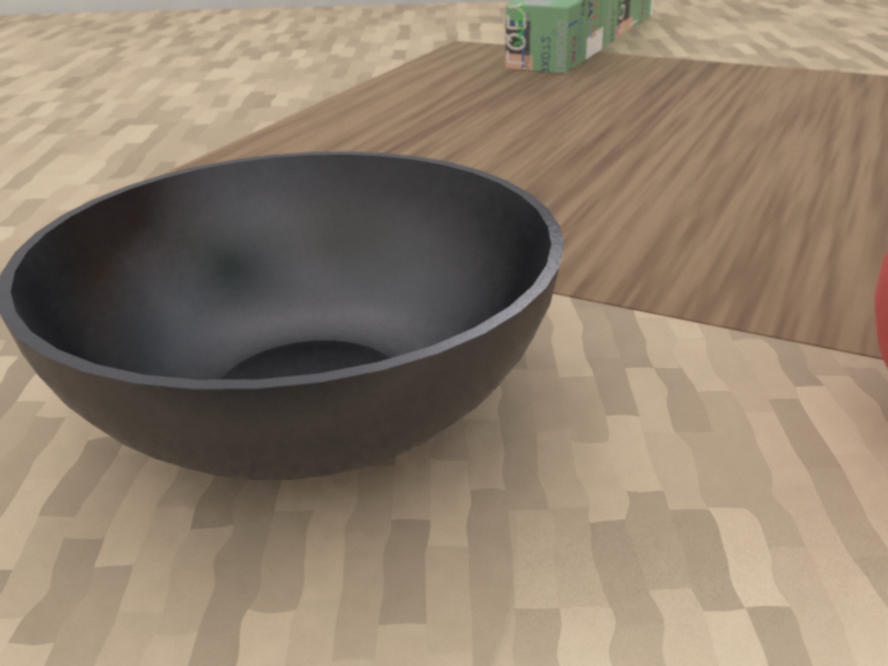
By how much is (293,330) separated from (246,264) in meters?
0.027

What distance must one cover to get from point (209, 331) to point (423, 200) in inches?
2.98

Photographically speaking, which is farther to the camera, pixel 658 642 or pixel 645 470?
pixel 645 470

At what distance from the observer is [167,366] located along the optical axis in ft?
0.808

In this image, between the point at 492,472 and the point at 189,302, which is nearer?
the point at 492,472

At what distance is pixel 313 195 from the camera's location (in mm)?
280

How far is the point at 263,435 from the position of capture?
0.557ft

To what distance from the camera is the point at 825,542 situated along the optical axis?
192mm

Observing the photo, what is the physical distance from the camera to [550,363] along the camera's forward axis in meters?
0.258

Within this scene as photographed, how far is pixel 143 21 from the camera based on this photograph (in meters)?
0.743

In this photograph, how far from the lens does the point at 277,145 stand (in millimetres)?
440

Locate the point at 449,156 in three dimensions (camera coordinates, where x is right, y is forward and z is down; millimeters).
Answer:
(2, 418, -84)

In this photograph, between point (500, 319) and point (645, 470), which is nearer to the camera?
point (500, 319)

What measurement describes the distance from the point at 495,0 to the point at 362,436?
70.5cm

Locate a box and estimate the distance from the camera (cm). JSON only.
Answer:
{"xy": [566, 30], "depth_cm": 53.5}

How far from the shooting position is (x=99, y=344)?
233mm

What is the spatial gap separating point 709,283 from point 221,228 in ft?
0.530

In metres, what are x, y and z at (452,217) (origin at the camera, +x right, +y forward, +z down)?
(0.003, 0.266, -0.035)
